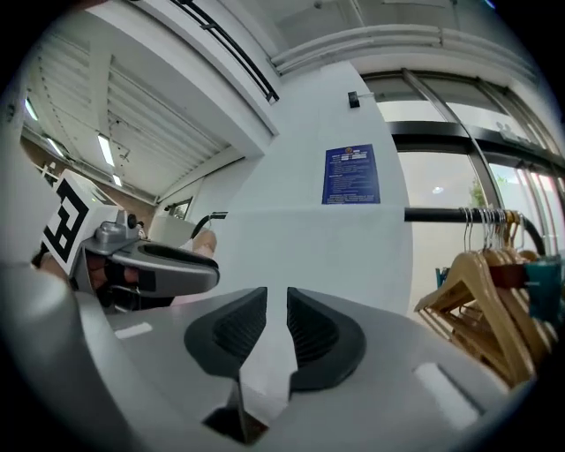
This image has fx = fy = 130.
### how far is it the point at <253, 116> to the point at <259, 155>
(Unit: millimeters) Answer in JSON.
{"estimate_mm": 377}

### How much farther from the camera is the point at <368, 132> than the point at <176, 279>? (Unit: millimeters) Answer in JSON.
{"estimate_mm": 588}

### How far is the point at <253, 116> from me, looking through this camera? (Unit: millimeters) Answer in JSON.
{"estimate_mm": 1035}

